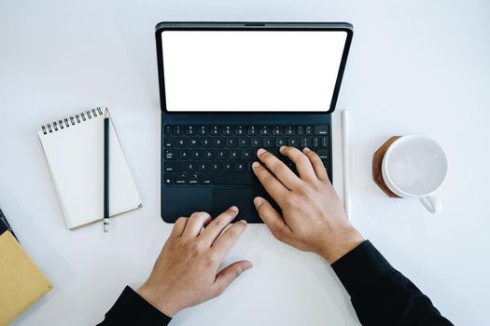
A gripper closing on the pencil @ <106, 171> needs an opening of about 0.7cm.
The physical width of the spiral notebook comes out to 10.9cm.
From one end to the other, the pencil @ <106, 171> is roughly 17.6cm.
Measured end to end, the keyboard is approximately 24.5cm.
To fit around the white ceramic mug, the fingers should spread 9.6cm.
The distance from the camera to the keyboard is 83.2cm.
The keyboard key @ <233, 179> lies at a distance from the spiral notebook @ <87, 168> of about 21.2cm.
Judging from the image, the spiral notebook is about 15.5cm long.
